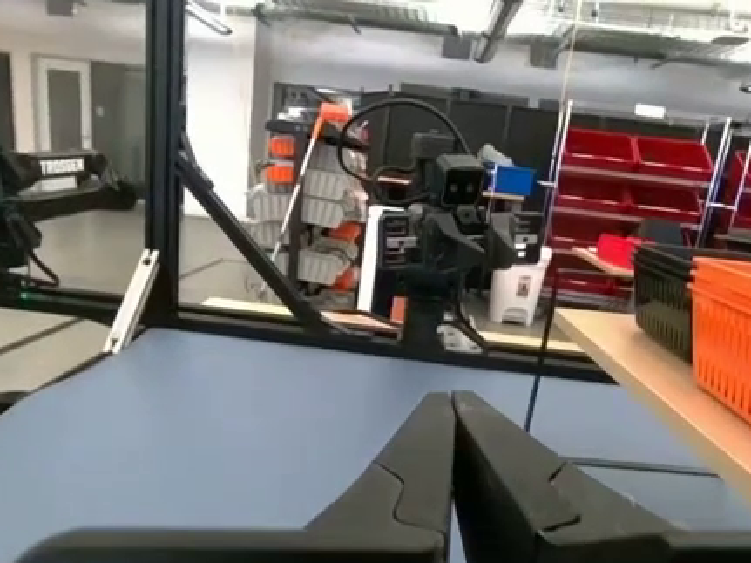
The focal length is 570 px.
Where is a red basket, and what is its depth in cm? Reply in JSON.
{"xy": [671, 157], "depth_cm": 384.0}
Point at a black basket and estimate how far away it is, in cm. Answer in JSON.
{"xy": [663, 262], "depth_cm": 37.6}
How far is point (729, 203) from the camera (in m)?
3.787
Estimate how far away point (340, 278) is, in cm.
320.6
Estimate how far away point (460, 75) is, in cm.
412.9
